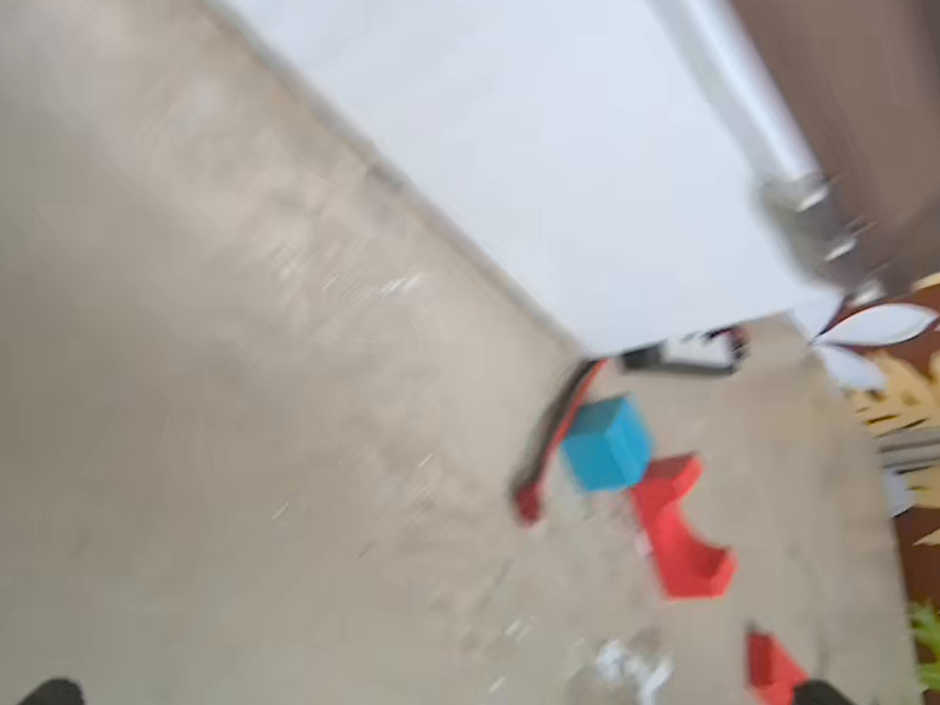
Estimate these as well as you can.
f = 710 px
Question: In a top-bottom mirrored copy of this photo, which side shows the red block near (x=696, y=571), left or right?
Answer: right

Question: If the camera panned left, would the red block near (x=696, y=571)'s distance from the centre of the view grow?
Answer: yes

